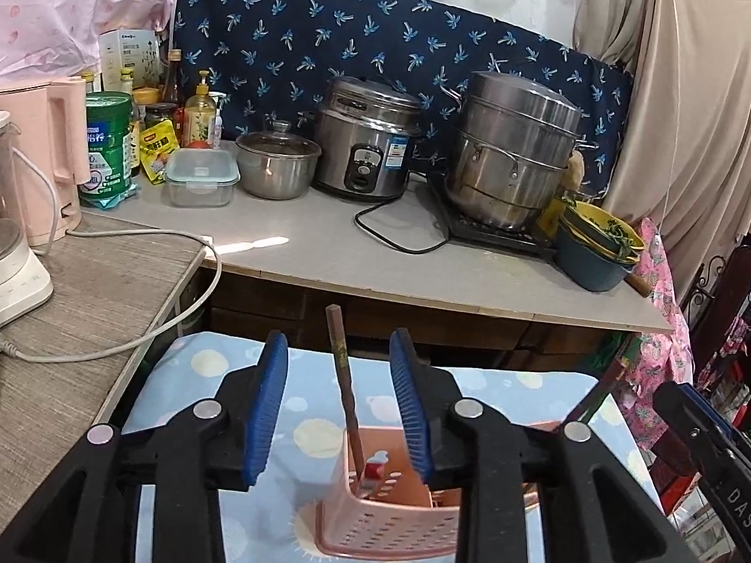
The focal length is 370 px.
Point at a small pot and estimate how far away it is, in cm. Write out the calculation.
Pixel: (277, 162)
Edge pixels: (238, 163), (317, 158)
Size in the image = √((317 - 238)² + (163 - 158)²) = 79 px
Actual size ≈ 17.2 cm
Distance = focal length · actual size / size in the image = 370 · 17.2 / 79 = 80.6 cm
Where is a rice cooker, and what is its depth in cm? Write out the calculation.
Pixel: (367, 125)
Edge pixels: (348, 197), (379, 83)
Size in the image = √((379 - 348)² + (197 - 83)²) = 118 px
Actual size ≈ 26.6 cm
Distance = focal length · actual size / size in the image = 370 · 26.6 / 118 = 83.4 cm
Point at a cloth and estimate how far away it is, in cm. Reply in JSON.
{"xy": [264, 523], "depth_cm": 26.3}
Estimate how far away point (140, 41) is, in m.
0.796
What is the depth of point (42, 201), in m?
0.410
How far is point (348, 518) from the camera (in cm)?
19.9
